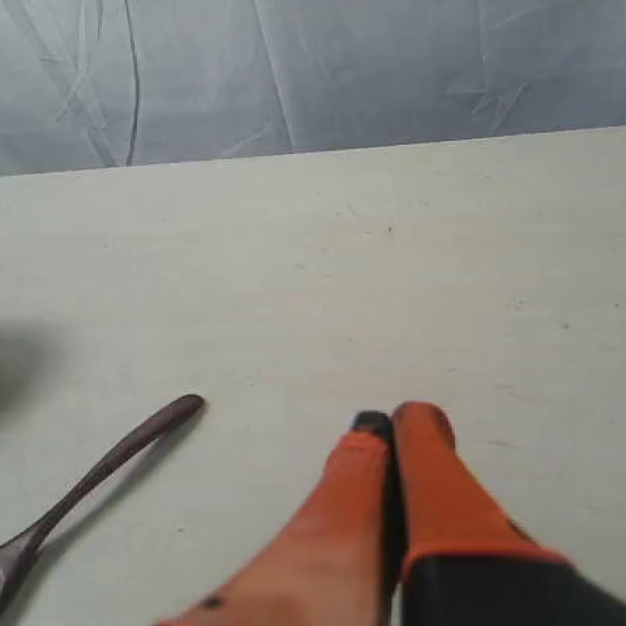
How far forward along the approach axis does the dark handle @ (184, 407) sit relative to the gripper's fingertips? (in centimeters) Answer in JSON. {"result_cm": 23.3}
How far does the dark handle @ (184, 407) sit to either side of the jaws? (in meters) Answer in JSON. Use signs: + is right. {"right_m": -0.118}
